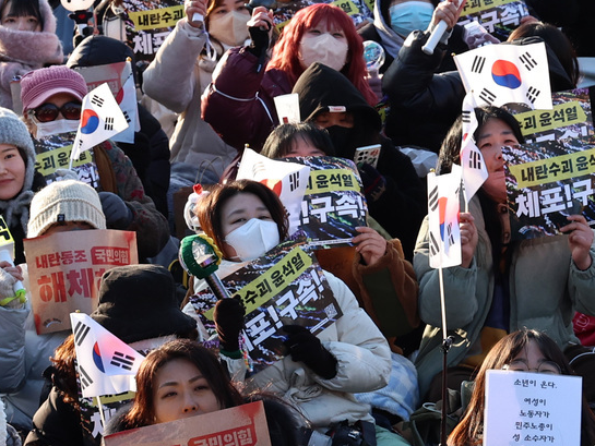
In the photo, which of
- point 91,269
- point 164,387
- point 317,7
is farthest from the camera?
point 317,7

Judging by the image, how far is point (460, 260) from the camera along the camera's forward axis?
7.50 metres

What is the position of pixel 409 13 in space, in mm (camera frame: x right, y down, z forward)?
(601, -1124, 10457)

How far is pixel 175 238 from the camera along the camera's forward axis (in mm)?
9306

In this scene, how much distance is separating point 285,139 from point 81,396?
1726 millimetres

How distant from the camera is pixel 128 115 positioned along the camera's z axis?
9.37m

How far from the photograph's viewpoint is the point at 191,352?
6.57 m

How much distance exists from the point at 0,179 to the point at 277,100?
1331mm

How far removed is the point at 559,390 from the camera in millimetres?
6395

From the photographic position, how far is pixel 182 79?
10.1m

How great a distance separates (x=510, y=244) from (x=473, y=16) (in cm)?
287

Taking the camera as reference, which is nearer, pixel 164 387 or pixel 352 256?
pixel 164 387

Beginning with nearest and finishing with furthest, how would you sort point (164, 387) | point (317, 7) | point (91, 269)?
1. point (164, 387)
2. point (91, 269)
3. point (317, 7)

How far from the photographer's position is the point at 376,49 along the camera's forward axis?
401 inches

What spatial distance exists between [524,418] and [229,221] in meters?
1.76

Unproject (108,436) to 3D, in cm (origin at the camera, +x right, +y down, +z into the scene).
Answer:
(-59, 67, 624)

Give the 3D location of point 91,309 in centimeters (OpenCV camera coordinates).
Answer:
(-80, 33, 772)

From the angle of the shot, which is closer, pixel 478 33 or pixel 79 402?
pixel 79 402

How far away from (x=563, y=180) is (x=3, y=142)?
7.99 feet

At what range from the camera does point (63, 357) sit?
715cm

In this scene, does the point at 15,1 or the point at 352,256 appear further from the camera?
the point at 15,1

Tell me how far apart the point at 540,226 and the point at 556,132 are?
53cm

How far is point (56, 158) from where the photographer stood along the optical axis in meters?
8.95
